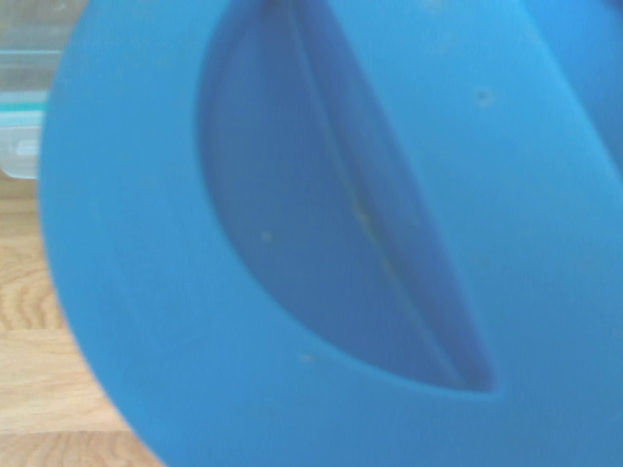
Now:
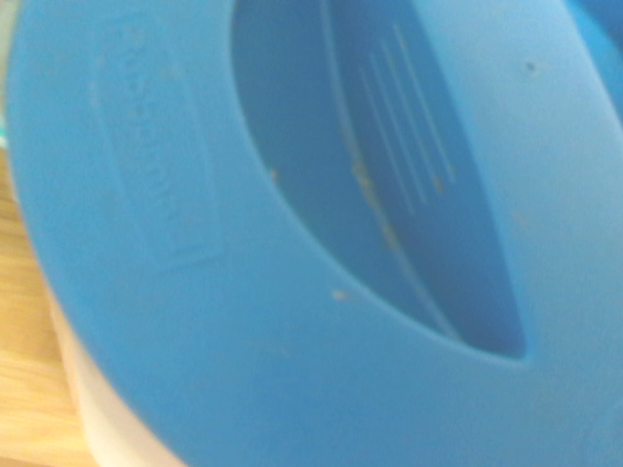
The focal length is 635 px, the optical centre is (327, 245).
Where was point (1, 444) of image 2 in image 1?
[90, 415]
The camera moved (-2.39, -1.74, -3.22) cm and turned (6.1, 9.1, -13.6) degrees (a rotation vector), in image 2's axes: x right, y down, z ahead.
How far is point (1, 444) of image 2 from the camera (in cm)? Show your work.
Match in image 1: (90, 415)
Lens distortion: small
Without the rotation = (90, 415) rotated by (-6.1, -9.1, 13.6) degrees = (-90, 426)
Disparity in x = -90 - 1 = -91 px
Pixels from centre = -90 - 327 = -417 px
Depth = (focal length * move right - pixels from centre * move ahead) / disparity = (635 * (-2.39) - (-417) * (-3.22)) / (-91) = (-1517.65 - 1342.74) / (-91) = -2860.39 / (-91) = 31.4 cm
